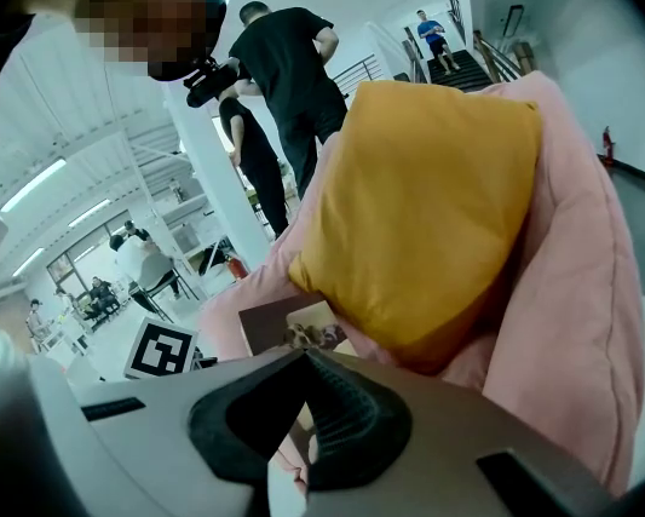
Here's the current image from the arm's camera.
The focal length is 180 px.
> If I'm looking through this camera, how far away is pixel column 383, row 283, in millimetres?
Around 287 millimetres
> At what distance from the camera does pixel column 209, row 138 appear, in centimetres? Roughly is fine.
Around 113 centimetres
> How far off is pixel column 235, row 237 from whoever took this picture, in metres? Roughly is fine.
Around 1.40 metres
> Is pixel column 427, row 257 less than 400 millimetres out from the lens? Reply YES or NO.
YES
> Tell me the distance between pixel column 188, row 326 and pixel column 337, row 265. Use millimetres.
Around 2027 millimetres
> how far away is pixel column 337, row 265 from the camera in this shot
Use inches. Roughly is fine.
Around 13 inches
